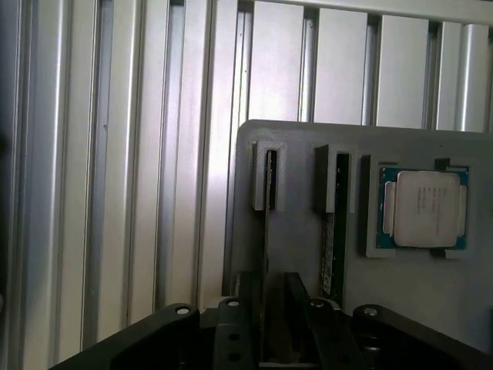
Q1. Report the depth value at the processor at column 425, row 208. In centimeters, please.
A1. 16.8 cm

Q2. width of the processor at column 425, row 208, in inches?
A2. 2.0 in

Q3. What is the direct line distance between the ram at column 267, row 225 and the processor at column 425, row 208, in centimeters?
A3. 9.0 cm

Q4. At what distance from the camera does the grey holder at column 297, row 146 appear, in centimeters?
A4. 17.5 cm

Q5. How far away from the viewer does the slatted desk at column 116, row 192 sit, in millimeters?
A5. 176 mm

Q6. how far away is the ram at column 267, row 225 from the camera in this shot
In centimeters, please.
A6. 15.6 cm

